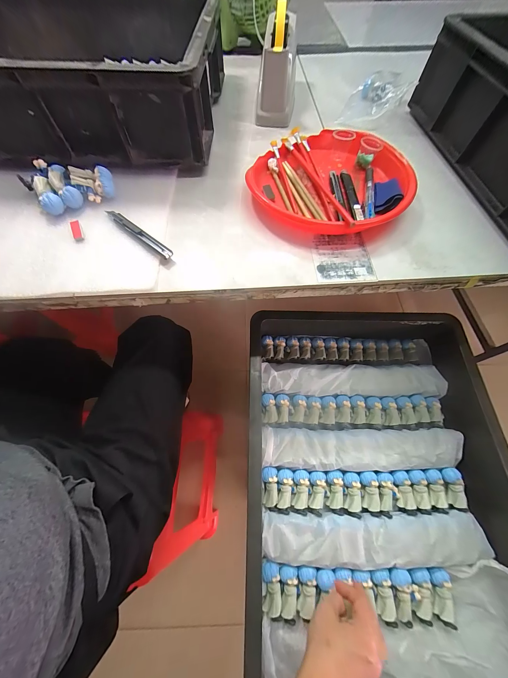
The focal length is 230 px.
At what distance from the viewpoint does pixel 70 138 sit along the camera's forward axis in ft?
1.184

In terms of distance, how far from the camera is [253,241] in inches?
13.38

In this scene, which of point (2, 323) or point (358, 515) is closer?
point (358, 515)

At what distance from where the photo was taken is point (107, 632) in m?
0.309

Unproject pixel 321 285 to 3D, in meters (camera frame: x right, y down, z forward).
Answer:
(0.090, -0.071, 0.309)

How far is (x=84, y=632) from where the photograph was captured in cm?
26.7

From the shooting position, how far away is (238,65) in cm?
60.8

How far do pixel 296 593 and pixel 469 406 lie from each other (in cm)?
43.3

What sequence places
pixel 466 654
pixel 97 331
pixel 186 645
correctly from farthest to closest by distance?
pixel 97 331 > pixel 186 645 > pixel 466 654

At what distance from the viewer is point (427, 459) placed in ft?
1.309

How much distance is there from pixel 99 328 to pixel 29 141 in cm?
72.2

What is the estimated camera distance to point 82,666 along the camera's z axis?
28.3 cm

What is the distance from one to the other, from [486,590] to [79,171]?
87.4 cm

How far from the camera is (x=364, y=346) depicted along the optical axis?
0.509m

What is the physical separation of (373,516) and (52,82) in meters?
0.768

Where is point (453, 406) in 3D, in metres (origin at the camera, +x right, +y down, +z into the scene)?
(0.388, 0.132, 0.453)

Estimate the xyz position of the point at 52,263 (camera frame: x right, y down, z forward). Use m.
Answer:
(-0.270, -0.101, 0.312)

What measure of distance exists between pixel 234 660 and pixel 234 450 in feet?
1.723

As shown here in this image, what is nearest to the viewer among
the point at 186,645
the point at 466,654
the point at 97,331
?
the point at 466,654

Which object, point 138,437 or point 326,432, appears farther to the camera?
point 326,432

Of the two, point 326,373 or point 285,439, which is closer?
point 285,439

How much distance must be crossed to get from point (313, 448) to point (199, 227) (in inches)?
16.01

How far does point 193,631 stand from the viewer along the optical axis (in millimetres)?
706
